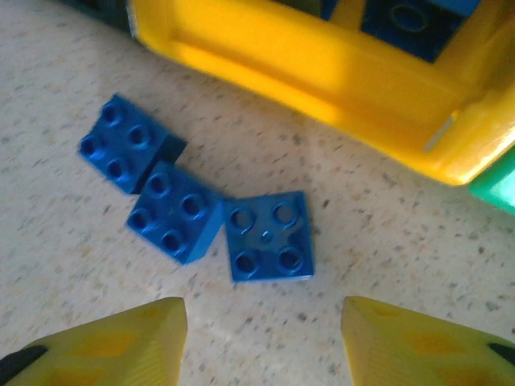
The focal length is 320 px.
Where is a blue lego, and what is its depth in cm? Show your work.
Pixel: (125, 142)
Edge pixels: (107, 178), (150, 117)
Size in the image = sqrt((150 - 107)^2 + (178 - 117)^2) = 75 px
Actual size ≈ 3.0 cm
Distance from the camera = focal length * actual size / size in the image = 320 * 3.0 / 75 = 12.8 cm
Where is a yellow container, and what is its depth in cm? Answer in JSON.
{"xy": [440, 116], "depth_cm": 8.2}
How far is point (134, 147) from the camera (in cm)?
12.5
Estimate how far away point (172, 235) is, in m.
0.121
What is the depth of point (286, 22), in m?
0.087
